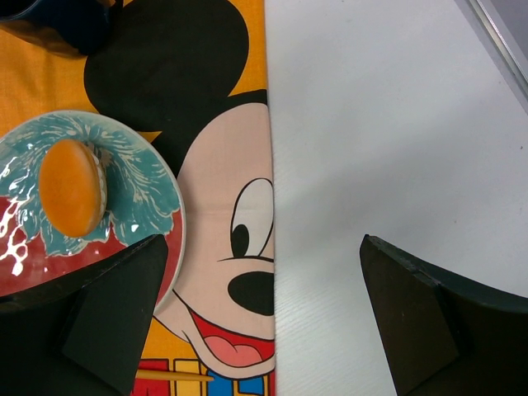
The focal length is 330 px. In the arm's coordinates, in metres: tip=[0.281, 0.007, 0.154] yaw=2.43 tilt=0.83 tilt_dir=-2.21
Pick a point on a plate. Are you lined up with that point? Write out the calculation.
Plate: at (145, 204)
Where the gripper would land if lowered vertically: (277, 215)
Error right in the image ≈ -0.122 m
Error up in the image ≈ 0.011 m
Image right, in the arm's axes = (cos(yaw), sin(yaw)) = (cos(2.43), sin(2.43)) = (-0.757, 0.653)
Image up, in the arm's axes = (-sin(yaw), cos(yaw)) = (-0.653, -0.757)
Move = error right × image right + error up × image up = -0.122 × (-0.757, 0.653) + 0.011 × (-0.653, -0.757) = (0.085, -0.088) m
Goal = tip + move = (0.281, 0.007) + (0.085, -0.088) = (0.366, -0.081) m
Length of the move = √(0.085² + (-0.088)²) = 0.122 m
Lined up (within 0.02 m)? 0.122 ≥ 0.02, so no
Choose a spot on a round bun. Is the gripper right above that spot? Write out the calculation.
Round bun: at (72, 183)
Where the gripper would land if lowered vertically: (277, 215)
Error right in the image ≈ -0.166 m
Error up in the image ≈ 0.030 m
Image right, in the arm's axes = (cos(yaw), sin(yaw)) = (cos(2.43), sin(2.43)) = (-0.757, 0.653)
Image up, in the arm's axes = (-sin(yaw), cos(yaw)) = (-0.653, -0.757)
Move = error right × image right + error up × image up = -0.166 × (-0.757, 0.653) + 0.030 × (-0.653, -0.757) = (0.106, -0.131) m
Goal = tip + move = (0.281, 0.007) + (0.106, -0.131) = (0.387, -0.124) m
Length of the move = √(0.106² + (-0.131)²) = 0.169 m
Lined up (within 0.02 m)? 0.169 ≥ 0.02, so no
